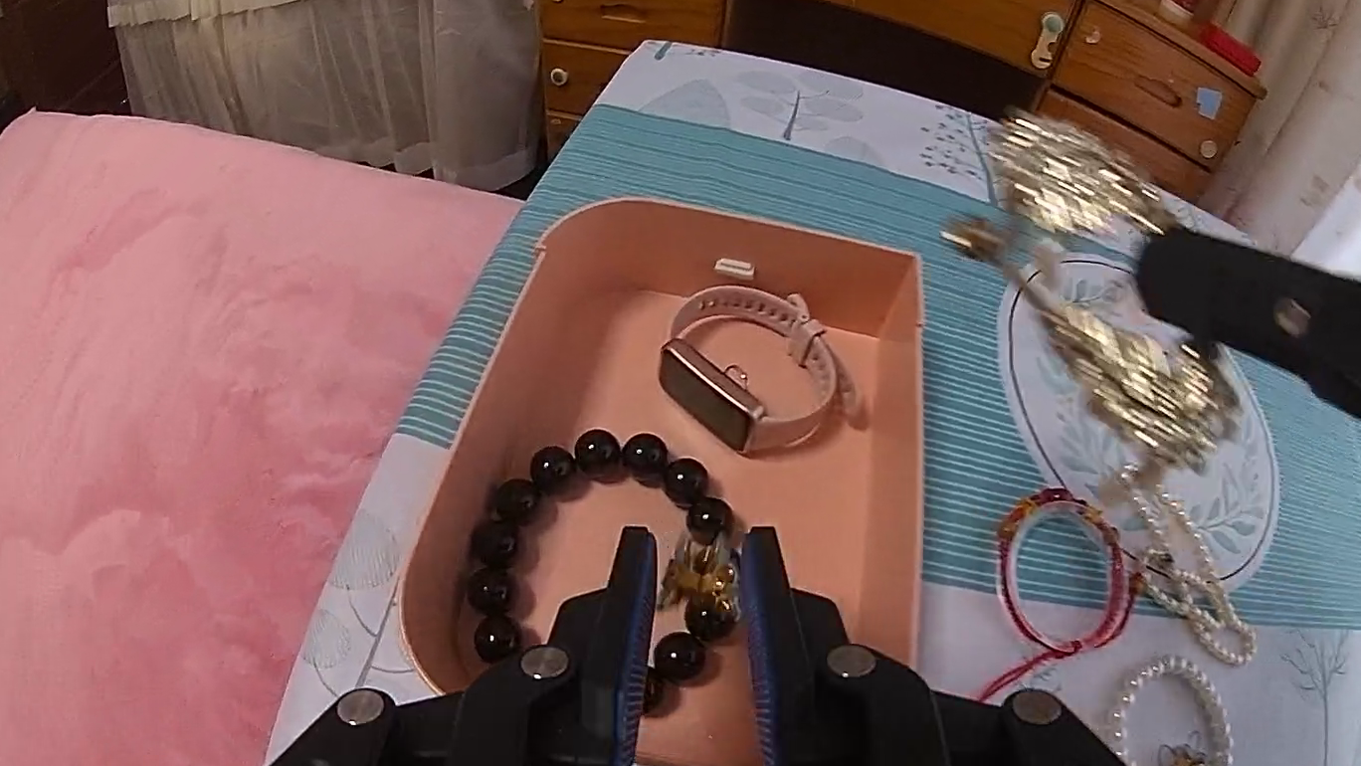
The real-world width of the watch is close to 0.061 m.
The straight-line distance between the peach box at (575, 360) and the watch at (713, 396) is 0.056 m.
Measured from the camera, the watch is 0.204 m away.
